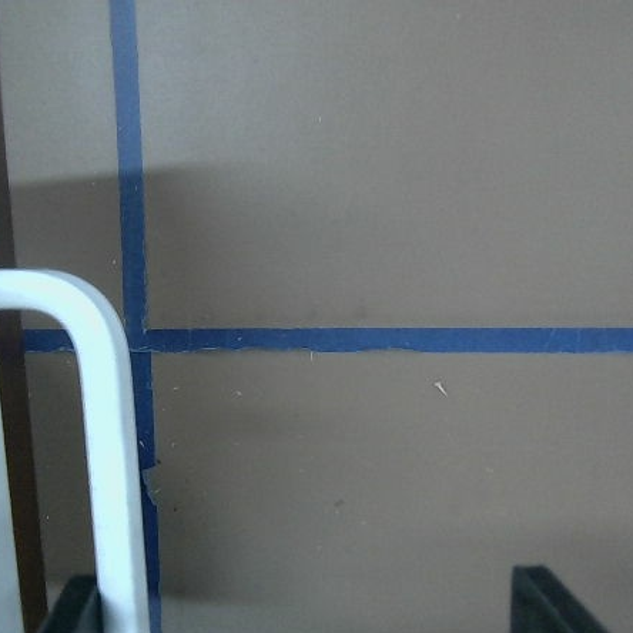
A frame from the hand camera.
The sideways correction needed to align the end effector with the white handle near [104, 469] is forty-three millimetres to the left.
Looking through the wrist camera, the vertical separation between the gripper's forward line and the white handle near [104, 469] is thirty-five millimetres up.
